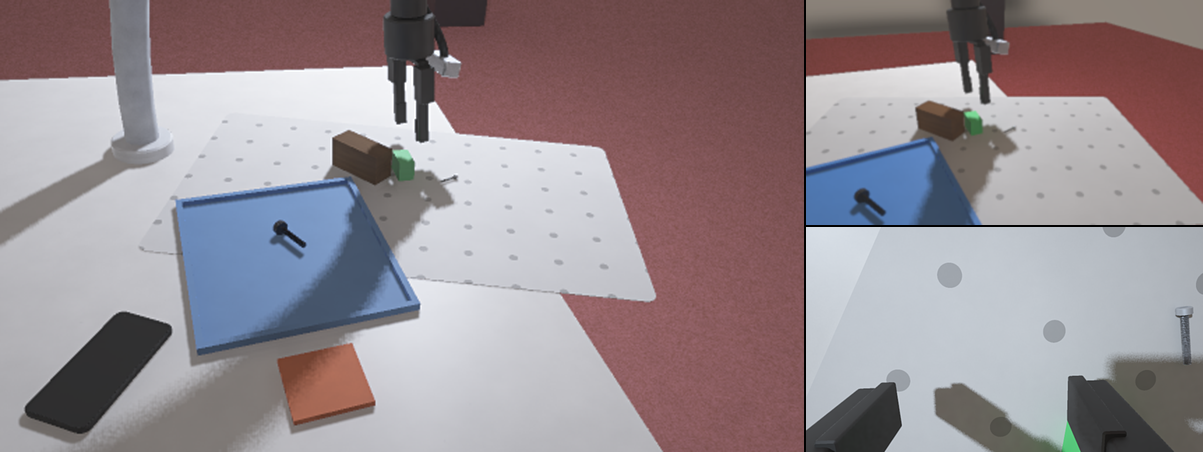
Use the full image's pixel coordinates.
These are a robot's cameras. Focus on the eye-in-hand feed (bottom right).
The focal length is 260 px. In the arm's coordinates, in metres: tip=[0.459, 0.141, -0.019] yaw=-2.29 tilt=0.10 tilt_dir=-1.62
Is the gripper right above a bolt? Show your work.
Bolt: pixel (1185, 332)
Going straight down, the gripper lands at: (983, 373)
Offset right in the picture ≈ 0.104 m
Offset up in the picture ≈ 0.018 m
Picture right, in the arm's axes = (cos(yaw), sin(yaw)) = (cos(-2.29), sin(-2.29)) = (-0.659, -0.752)
Picture up, in the arm's axes = (-sin(yaw), cos(yaw)) = (0.752, -0.659)
Move = offset right × picture right + offset up × picture up = 0.104 × (-0.659, -0.752) + 0.018 × (0.752, -0.659) = (-0.055, -0.090) m
Goal = tip + move = (0.459, 0.141) + (-0.055, -0.090) = (0.404, 0.051) m
Length of the move = √((-0.055)² + (-0.090)²) = 0.105 m
Lined up (within 0.02 m)? 0.105 ≥ 0.02, so no
